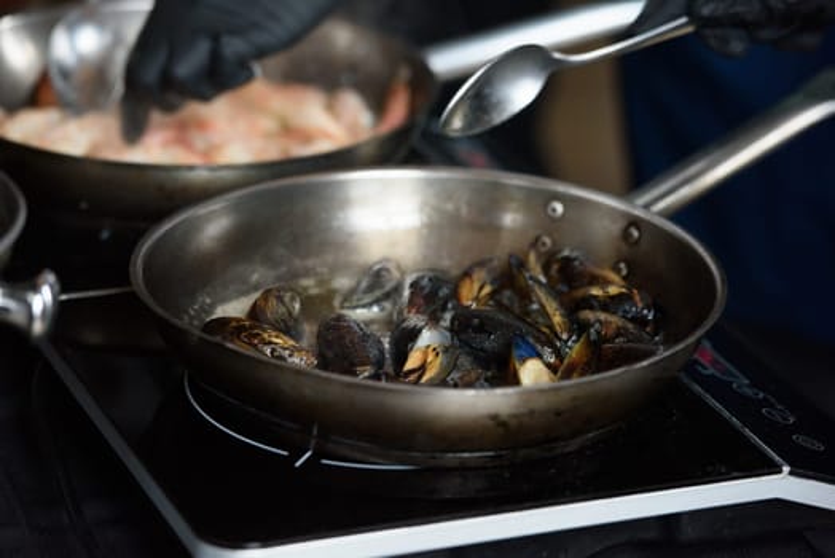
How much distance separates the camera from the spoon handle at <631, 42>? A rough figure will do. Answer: about 94 centimetres
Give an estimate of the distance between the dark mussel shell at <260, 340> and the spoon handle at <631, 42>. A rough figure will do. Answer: about 24 centimetres
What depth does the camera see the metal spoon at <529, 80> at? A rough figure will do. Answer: about 95 centimetres
